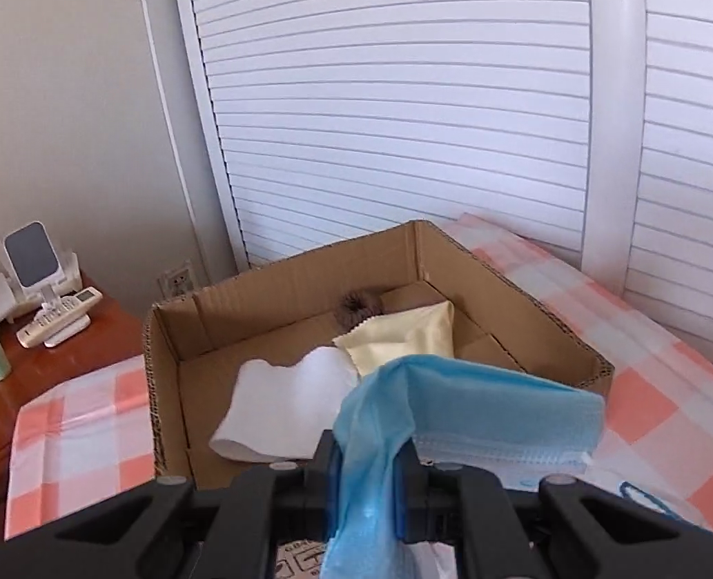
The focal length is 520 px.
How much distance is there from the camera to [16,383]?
0.544 meters

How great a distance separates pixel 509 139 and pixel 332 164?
302 mm

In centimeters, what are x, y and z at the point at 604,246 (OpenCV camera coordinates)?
(24.3, -4.5, 46.4)

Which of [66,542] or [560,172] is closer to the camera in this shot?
[66,542]

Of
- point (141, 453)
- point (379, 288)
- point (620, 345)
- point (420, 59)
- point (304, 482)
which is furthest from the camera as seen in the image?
point (420, 59)

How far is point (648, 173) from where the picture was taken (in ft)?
1.319

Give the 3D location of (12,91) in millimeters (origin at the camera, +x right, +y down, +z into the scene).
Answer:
(-578, -341, 680)

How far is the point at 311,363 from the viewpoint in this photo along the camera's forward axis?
0.371 m

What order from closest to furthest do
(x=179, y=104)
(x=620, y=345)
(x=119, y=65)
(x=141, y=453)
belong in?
1. (x=141, y=453)
2. (x=620, y=345)
3. (x=119, y=65)
4. (x=179, y=104)

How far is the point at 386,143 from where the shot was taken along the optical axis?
66.0cm

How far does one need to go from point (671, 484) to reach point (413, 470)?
0.259 metres

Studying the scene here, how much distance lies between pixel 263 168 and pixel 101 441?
0.613 metres

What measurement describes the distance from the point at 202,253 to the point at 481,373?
99.9 centimetres

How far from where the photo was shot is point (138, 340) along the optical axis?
1.939 ft

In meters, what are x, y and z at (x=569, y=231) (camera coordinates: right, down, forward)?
(0.232, -0.065, 0.529)

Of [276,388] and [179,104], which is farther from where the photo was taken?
[179,104]

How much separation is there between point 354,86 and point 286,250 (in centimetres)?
38.4

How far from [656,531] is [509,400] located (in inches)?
3.07

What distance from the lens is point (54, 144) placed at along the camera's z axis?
2.526 feet

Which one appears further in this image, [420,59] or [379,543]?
[420,59]

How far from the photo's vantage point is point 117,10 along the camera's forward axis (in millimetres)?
760

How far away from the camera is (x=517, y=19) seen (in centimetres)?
45.1

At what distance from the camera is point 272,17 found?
2.243 feet
